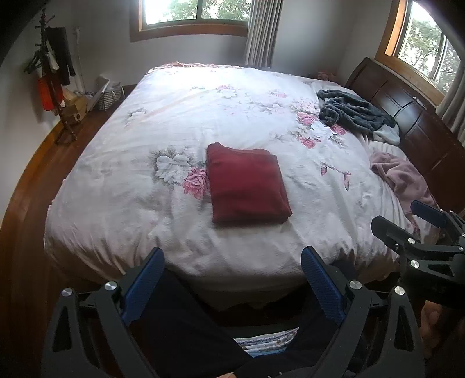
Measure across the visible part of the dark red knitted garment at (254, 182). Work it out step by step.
True size ≈ 23.0 cm
Edges: (209, 183), (283, 182)
Apparent size = sqrt((283 - 209)^2 + (183 - 182)^2) = 74 px
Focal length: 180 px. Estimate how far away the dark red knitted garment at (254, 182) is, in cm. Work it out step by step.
Distance from the camera = focal length * true size / apparent size = 180 * 23.0 / 74 = 55.9 cm
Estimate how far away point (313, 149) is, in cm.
73.5
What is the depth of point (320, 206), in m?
0.564
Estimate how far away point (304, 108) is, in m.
0.973
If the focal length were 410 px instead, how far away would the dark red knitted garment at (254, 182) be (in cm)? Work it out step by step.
Distance from the camera = focal length * true size / apparent size = 410 * 23.0 / 74 = 127.4 cm
